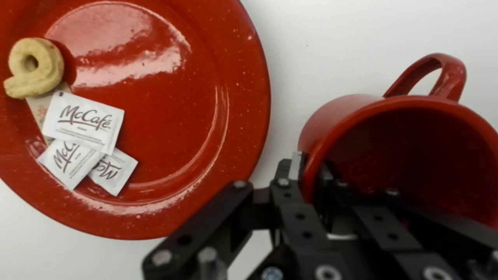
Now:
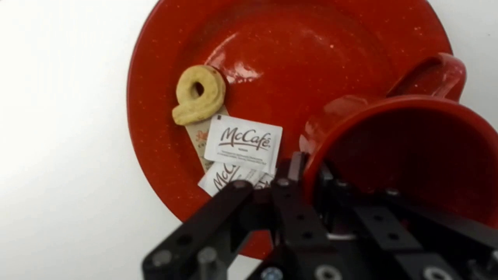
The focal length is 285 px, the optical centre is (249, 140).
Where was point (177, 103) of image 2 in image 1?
[11, 74]
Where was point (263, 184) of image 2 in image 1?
[105, 164]
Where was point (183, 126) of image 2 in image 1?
[23, 99]
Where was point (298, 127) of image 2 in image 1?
[140, 112]
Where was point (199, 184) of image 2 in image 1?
[38, 159]
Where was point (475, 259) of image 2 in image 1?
on the gripper
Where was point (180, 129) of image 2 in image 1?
[20, 102]
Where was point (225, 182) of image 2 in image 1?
[64, 160]
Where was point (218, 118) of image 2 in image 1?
[60, 95]
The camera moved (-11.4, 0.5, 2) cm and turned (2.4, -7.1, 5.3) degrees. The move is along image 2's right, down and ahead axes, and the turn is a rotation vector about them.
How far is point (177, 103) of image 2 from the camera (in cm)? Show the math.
Match in image 1: (11, 74)
Lens distortion: small
With the camera's turn undone = (11, 74) rotated by (-2.4, 7.1, -5.3) degrees = (63, 110)
Parallax in x = 63 - 177 = -114 px
Pixels from centre = 63 - 249 = -186 px
Depth = (focal length * move right - pixels from centre * move ahead) / parallax = (285 * (-11.4) - (-186) * 2) / (-114) = (-3249 - (-372)) / (-114) = -2877 / (-114) = 25.2 cm
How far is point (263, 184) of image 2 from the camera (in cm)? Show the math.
Match in image 1: (105, 164)
Lens distortion: small
With the camera's turn undone = (105, 164) rotated by (-2.4, 7.1, -5.3) degrees = (149, 186)
Parallax in x = 149 - 263 = -114 px
Pixels from centre = 149 - 249 = -100 px
Depth = (focal length * move right - pixels from centre * move ahead) / parallax = (285 * (-11.4) - (-100) * 2) / (-114) = (-3249 - (-200)) / (-114) = -3049 / (-114) = 26.7 cm
